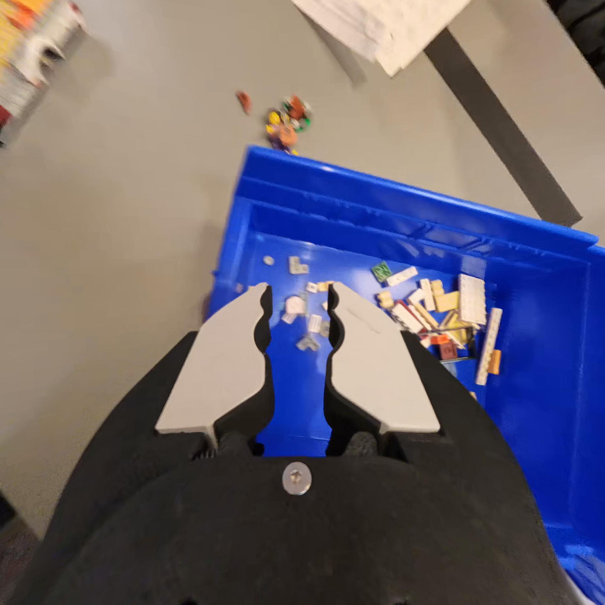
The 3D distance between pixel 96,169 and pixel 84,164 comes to one centimetre.
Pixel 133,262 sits twenty-three centimetres from the camera.
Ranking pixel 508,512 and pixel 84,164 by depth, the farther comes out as pixel 84,164.
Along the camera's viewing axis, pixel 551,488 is nineteen centimetres out.
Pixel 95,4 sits twenty-four centimetres from the camera.
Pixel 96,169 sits twenty-three centimetres from the camera.
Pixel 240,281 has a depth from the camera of twenty-one centimetres.
